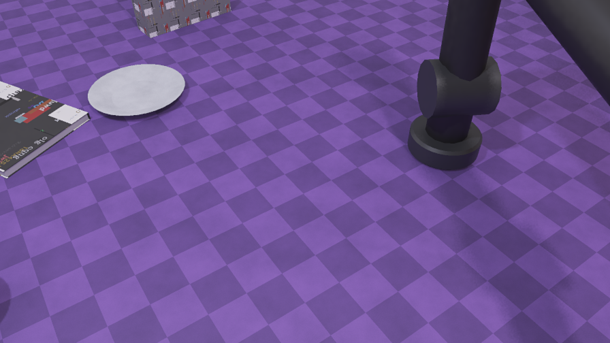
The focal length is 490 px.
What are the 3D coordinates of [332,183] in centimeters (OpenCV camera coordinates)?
(3.9, 1.7, 69.1)

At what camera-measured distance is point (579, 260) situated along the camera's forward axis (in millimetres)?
592

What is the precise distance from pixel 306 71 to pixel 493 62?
0.369 m

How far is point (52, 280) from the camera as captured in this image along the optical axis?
57.0 centimetres

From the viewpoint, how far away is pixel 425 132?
0.721m

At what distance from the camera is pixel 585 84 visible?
34.79 inches

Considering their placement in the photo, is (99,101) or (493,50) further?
(493,50)

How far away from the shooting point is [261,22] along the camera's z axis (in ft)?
3.503

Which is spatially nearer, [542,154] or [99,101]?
[542,154]

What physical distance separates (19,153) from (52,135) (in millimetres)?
53

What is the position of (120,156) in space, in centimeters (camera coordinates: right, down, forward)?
(-27.6, -2.2, 73.3)

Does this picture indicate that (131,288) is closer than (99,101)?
Yes

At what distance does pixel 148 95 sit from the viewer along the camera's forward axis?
84.8cm

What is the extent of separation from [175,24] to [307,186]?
0.555m

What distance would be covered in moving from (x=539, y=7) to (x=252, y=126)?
18.03 inches

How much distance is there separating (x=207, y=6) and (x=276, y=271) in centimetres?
70.1

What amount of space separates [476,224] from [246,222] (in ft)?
0.980

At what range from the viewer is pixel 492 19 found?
1.936ft

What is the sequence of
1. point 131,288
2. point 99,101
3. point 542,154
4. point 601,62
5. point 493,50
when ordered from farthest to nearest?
point 493,50 → point 99,101 → point 542,154 → point 131,288 → point 601,62

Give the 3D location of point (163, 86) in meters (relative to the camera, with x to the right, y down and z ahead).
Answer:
(-0.251, -0.151, 0.868)

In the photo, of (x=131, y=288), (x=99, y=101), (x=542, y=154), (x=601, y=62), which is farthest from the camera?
(x=99, y=101)

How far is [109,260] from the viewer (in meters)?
0.590

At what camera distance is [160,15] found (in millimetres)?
999
